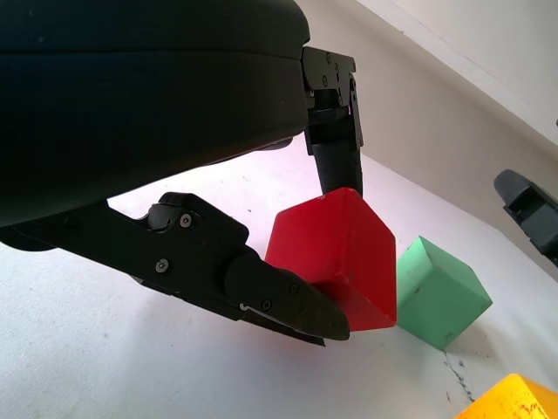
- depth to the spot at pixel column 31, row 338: 8.5 centimetres
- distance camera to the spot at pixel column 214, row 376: 9.9 centimetres
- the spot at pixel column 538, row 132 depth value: 44.8 centimetres
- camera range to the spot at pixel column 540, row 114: 43.5 centimetres
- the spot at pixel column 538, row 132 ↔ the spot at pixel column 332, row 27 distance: 30.8 centimetres
